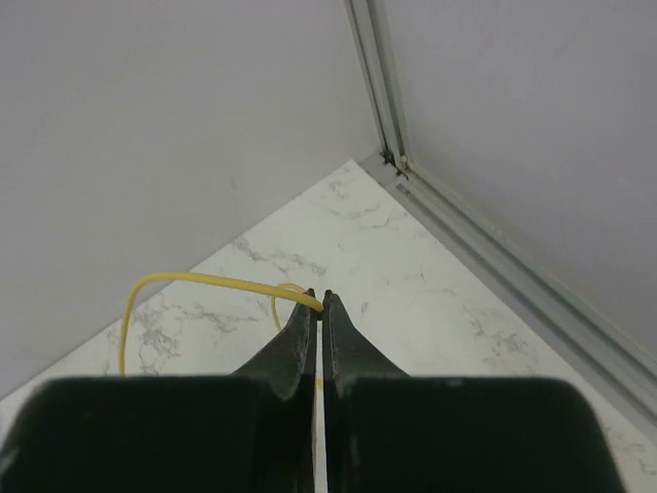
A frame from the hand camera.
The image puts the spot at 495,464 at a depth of 3.0 cm.
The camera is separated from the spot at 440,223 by 48.6 cm.
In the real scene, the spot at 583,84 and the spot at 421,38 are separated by 16.9 cm, point to point.
